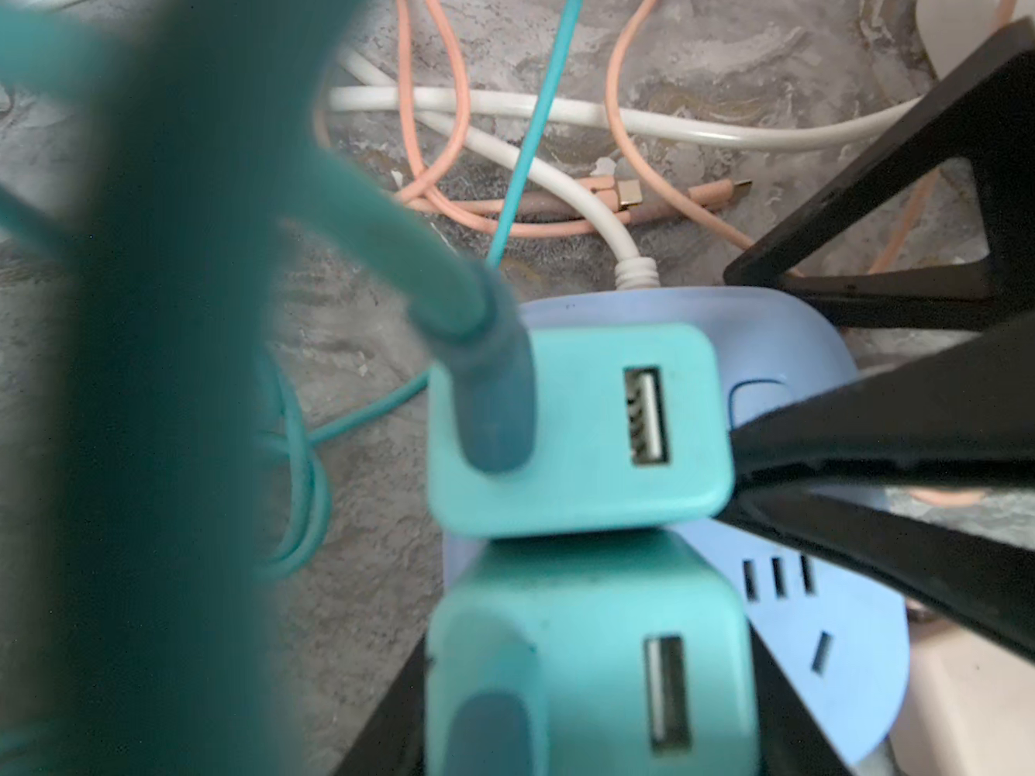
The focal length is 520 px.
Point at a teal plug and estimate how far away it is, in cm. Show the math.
Position in the image: (592, 632)
Endpoints: (428, 654), (750, 654)
Size in pixels = 750 - 428 = 322 px
True size ≈ 3.9 cm
Distance = focal length · true size / size in pixels = 520 · 3.9 / 322 = 6.3 cm
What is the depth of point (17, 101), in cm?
15.6
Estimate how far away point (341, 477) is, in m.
0.139
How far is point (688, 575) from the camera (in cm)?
6.6
